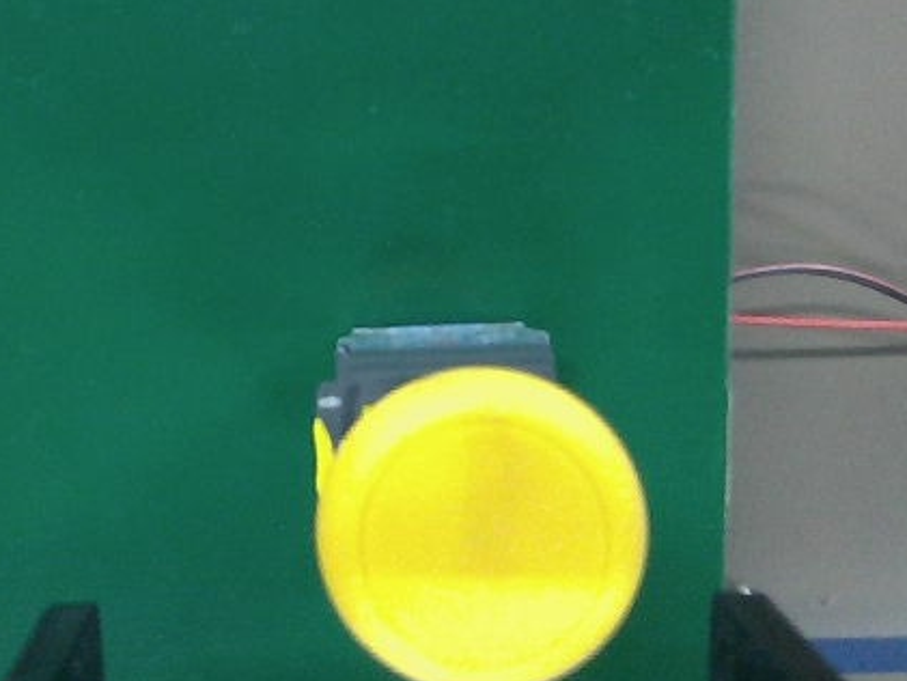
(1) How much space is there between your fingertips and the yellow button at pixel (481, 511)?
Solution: The separation between the fingertips and the yellow button at pixel (481, 511) measures 3.5 centimeters.
